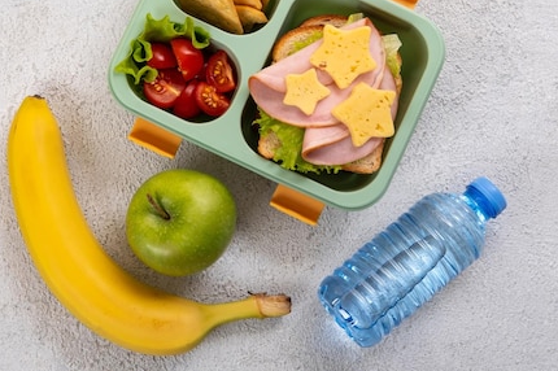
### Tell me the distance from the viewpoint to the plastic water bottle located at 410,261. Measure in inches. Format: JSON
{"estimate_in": 33.6}

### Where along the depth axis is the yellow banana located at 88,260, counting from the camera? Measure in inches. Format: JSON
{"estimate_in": 33.2}

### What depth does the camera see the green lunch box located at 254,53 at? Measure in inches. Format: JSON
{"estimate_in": 31.5}

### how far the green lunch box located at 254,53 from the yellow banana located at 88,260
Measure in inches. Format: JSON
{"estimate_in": 7.5}

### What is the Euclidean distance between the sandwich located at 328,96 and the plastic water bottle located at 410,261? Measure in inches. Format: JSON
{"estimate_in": 6.1}

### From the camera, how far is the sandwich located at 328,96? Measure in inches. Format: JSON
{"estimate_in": 30.7}

